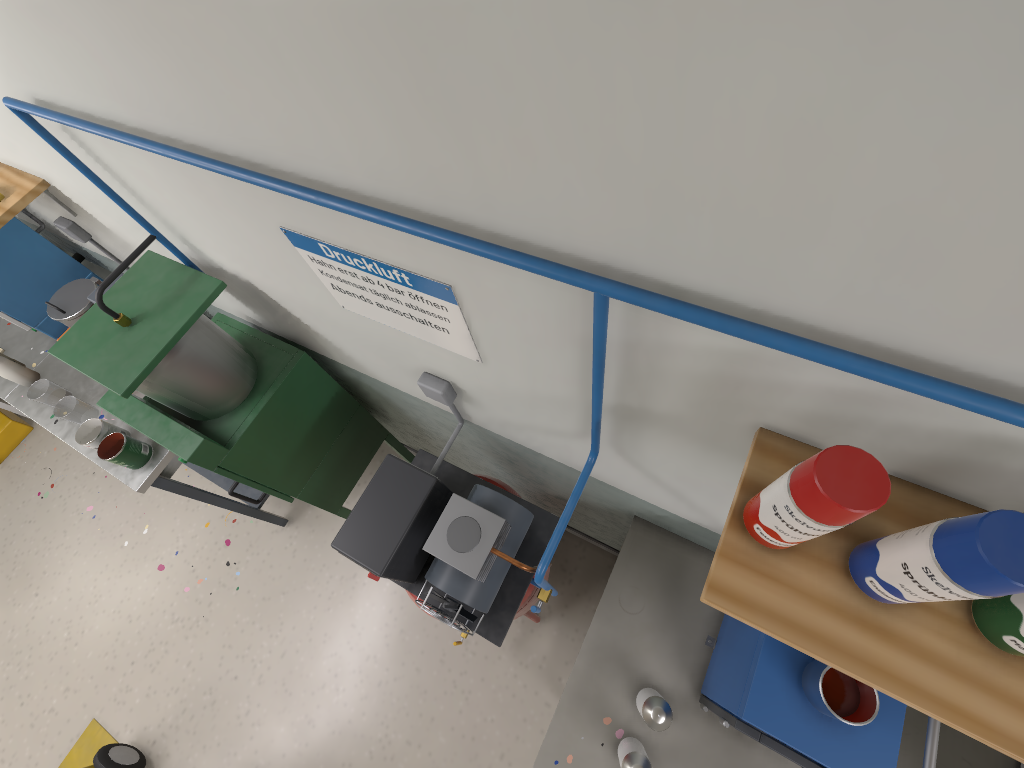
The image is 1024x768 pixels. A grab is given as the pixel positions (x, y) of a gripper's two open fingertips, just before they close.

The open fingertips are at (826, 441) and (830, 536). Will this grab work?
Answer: Yes

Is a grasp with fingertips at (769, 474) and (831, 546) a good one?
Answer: No

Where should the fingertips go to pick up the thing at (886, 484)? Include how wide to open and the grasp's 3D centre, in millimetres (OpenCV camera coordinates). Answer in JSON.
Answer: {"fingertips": [[801, 450], [866, 529]], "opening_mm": 80, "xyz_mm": [289, 94, 425]}

